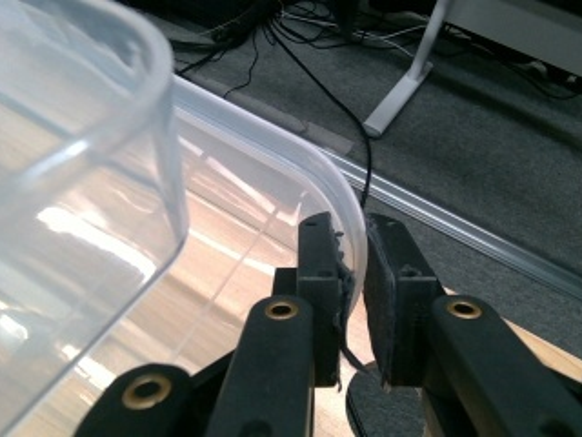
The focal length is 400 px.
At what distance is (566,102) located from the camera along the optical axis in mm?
1492

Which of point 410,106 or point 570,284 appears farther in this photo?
point 410,106

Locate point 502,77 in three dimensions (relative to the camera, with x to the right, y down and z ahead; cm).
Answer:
(86.0, -57.2, 154.4)

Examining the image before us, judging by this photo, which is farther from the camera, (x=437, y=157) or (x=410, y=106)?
(x=410, y=106)

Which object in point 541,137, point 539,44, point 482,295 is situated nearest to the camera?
point 482,295

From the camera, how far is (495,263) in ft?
3.471

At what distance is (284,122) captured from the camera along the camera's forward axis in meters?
1.273

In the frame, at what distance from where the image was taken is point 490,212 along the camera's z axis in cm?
114.5

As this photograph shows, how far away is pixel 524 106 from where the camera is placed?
1450 mm

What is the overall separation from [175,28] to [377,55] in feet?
2.504

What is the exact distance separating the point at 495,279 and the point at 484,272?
0.033 m

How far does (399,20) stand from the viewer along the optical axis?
1649mm

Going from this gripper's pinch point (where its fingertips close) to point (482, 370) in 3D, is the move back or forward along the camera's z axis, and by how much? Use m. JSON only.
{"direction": "back", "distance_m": 0.057}

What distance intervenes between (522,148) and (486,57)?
1.688 ft

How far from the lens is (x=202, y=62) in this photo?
1.405 metres

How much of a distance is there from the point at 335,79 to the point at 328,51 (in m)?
0.166

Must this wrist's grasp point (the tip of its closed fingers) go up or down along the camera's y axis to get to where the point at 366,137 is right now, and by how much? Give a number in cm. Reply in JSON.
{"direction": "up", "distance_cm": 26.9}

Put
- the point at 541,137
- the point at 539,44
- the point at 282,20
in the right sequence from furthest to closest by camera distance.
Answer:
the point at 282,20 > the point at 541,137 > the point at 539,44

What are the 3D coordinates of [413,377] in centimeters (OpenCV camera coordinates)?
(2.5, 3.2, 7.8)

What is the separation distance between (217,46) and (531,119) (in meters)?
1.185

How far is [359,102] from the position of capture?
1.364 metres

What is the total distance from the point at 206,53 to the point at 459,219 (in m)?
1.027

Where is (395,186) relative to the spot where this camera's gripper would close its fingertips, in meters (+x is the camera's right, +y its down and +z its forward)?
(0.297, -0.101, 1.049)

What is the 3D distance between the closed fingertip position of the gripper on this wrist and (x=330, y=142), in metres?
1.163

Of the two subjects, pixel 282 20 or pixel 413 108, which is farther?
pixel 282 20

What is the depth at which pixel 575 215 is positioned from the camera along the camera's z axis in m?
1.165

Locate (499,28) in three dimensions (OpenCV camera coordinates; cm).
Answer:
(64.6, -59.0, 117.9)
